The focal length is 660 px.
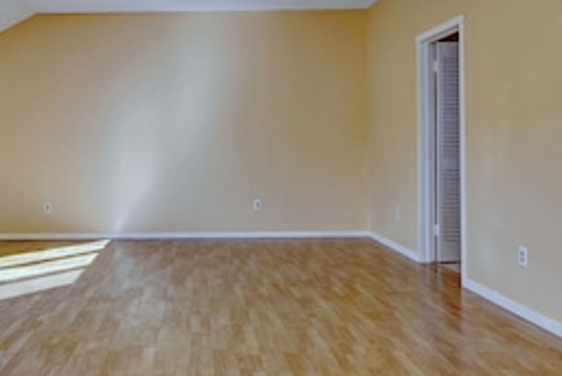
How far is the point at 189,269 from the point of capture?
19.1 feet

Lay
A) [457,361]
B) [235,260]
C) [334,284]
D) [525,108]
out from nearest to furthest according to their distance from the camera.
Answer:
[457,361] < [525,108] < [334,284] < [235,260]

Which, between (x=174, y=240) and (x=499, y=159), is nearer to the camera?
(x=499, y=159)

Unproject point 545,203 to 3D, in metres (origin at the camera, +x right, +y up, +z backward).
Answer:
(1.49, -0.07, -4.03)

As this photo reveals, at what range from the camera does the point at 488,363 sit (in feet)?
11.4

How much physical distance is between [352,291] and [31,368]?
2.55 m

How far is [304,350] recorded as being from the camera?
361 centimetres

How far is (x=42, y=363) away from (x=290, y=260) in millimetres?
3318

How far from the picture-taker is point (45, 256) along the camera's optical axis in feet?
20.9

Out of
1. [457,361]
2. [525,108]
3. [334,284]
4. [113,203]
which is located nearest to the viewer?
[457,361]

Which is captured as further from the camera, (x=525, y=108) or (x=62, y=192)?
(x=62, y=192)

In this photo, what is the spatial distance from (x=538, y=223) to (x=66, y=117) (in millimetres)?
5196

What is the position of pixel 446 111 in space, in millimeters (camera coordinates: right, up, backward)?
(1425, 695, -6027)

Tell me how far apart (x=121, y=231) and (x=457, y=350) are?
4760mm

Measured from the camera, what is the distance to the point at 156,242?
7197mm

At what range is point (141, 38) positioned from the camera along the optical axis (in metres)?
7.36

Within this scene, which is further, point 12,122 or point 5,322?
point 12,122

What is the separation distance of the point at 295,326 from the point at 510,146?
1.79 metres

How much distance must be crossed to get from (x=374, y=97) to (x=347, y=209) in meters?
1.33

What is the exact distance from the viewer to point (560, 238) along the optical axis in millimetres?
3877

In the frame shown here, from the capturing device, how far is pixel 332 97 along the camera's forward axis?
7.69 meters

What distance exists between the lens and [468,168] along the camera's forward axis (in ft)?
16.6

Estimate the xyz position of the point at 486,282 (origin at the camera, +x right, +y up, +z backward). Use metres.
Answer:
(1.40, -0.64, -4.89)
